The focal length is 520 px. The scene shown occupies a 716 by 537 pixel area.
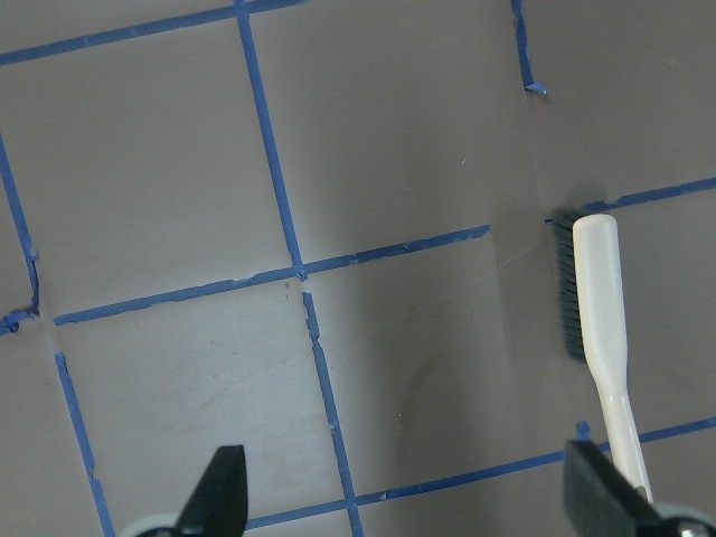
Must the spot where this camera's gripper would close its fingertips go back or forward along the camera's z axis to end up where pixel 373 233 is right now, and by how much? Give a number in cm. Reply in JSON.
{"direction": "forward", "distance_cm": 32.9}

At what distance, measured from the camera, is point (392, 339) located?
501 millimetres

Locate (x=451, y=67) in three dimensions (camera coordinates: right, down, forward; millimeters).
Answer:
(83, -185, 474)

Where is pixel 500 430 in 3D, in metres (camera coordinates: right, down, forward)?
(0.139, 0.159, 0.516)

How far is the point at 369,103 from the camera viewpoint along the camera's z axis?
47.5 cm

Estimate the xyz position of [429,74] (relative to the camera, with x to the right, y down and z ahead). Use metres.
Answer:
(0.062, -0.179, 0.474)

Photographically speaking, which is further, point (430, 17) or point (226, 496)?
point (430, 17)

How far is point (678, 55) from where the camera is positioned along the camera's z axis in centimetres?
48.1

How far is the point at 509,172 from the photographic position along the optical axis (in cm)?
48.7

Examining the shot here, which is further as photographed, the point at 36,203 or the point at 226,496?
the point at 36,203

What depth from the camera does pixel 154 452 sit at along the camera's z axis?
0.505 metres

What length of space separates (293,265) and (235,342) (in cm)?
9.3

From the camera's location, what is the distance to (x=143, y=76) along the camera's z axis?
465mm

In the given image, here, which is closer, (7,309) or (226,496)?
(226,496)

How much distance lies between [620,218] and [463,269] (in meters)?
0.157

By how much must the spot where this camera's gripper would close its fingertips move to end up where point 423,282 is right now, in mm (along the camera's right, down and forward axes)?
(47, -46, 336)

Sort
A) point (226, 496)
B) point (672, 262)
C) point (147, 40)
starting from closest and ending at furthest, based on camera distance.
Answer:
point (226, 496) → point (147, 40) → point (672, 262)

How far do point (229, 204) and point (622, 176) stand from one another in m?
0.371

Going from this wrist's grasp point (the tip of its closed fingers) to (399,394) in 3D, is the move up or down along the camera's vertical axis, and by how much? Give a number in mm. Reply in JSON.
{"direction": "down", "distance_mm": 64}

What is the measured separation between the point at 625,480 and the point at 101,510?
536 millimetres

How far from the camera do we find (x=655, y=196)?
19.50 inches

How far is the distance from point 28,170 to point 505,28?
0.452m

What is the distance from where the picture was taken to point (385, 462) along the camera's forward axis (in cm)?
51.5

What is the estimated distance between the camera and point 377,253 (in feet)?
1.612

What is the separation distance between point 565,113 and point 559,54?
5.4cm

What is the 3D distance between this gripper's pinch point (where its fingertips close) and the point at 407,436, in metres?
0.370

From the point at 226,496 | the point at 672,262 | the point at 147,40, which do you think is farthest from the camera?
the point at 672,262
